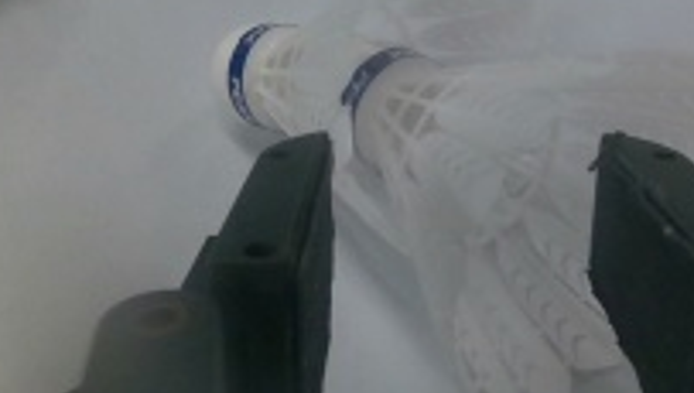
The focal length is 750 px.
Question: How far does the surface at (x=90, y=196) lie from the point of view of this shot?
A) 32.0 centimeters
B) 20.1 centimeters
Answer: B) 20.1 centimeters

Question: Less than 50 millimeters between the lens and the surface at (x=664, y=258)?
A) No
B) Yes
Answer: A) No

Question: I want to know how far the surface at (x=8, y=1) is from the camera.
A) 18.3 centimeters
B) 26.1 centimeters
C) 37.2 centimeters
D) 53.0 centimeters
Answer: B) 26.1 centimeters

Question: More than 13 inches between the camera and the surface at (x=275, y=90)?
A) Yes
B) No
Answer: B) No

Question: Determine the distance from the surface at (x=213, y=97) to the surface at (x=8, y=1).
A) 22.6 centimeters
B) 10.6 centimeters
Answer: B) 10.6 centimeters

